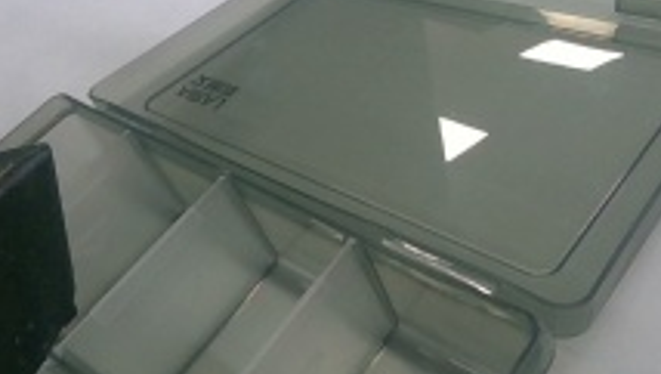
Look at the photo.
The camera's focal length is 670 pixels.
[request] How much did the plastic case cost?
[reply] Can't tell from the photo.
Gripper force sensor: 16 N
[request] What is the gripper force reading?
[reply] 16 N
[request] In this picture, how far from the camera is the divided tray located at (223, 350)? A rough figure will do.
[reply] 20 centimeters
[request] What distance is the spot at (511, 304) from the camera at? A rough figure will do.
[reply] 14 centimeters
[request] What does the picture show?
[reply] An open, see-through greyish plastic case with divided compartments lies on a pale surface, with a dark object at the left edge.
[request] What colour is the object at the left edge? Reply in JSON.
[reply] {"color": "black"}
